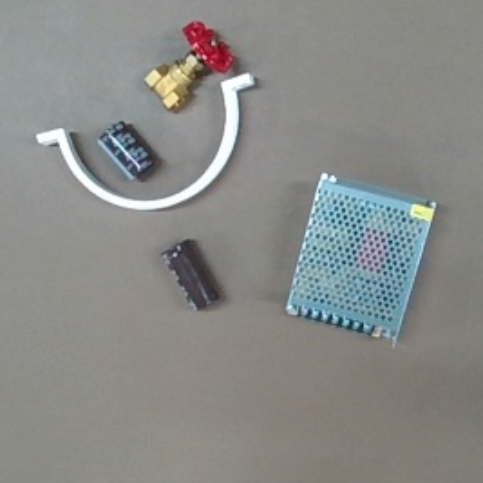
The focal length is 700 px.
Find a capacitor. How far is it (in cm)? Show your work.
Position in the image: (127, 151)
Opposite edges: (109, 127), (147, 173)
Apparent size = sqrt((147 - 109)^2 + (173 - 127)^2) = 60 px
Real size: about 5.2 cm
Depth = focal length * real size / apparent size = 700 * 5.2 / 60 = 60.7 cm
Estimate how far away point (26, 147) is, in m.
0.649
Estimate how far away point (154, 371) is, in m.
0.667
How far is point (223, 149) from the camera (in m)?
0.613
